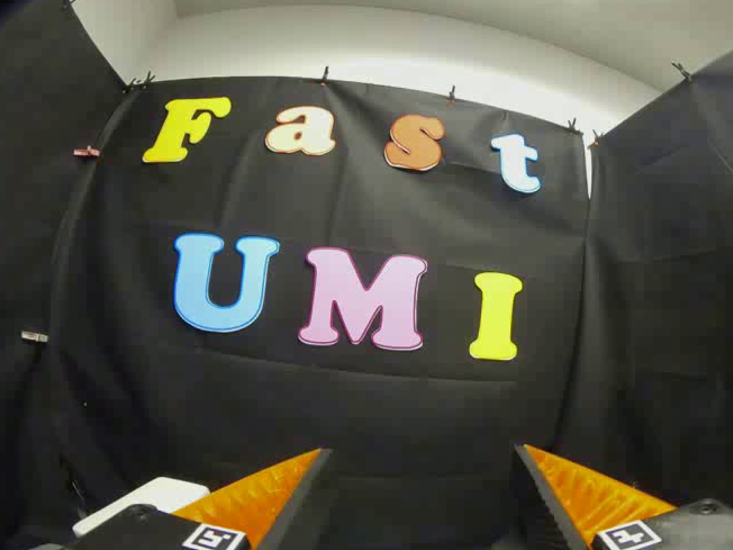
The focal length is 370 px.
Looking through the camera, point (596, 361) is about 101 centimeters away.
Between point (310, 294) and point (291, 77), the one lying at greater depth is point (291, 77).
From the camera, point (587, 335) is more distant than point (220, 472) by 19 centimeters.
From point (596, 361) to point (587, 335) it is 12 centimeters.
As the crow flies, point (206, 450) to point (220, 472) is 9 centimeters.
